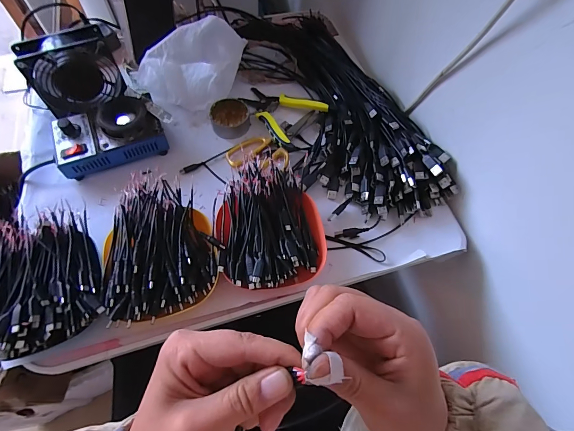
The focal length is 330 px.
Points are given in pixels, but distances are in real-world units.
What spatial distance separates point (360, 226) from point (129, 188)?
12.42 inches

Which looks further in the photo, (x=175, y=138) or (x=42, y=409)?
(x=42, y=409)

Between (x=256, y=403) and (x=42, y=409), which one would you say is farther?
(x=42, y=409)

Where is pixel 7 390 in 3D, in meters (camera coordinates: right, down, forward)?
(-0.392, 0.246, 0.464)

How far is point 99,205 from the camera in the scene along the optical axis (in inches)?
18.63

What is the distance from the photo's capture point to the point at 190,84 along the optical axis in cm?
53.8

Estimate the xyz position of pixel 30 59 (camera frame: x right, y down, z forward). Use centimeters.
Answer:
(-35.4, -21.5, 45.6)

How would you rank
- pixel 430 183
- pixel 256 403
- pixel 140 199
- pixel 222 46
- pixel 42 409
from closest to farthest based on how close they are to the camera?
pixel 256 403 < pixel 140 199 < pixel 430 183 < pixel 222 46 < pixel 42 409

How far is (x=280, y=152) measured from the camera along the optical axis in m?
0.51

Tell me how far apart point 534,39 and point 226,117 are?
409 millimetres

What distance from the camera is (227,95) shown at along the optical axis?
56.3cm

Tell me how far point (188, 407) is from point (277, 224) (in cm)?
25.9

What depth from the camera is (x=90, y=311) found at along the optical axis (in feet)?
1.18

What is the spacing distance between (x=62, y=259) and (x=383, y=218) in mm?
412

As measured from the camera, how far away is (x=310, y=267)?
0.42 metres

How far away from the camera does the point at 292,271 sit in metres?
0.40

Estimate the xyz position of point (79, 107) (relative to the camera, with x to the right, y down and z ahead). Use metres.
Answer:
(-0.334, -0.174, 0.534)

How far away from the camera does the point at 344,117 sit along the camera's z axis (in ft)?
1.76

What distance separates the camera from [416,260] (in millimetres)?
447

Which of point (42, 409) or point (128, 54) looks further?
point (42, 409)

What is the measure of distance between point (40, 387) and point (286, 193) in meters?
0.50

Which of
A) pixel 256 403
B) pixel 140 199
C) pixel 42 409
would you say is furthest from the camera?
pixel 42 409

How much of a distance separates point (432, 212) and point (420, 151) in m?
0.09
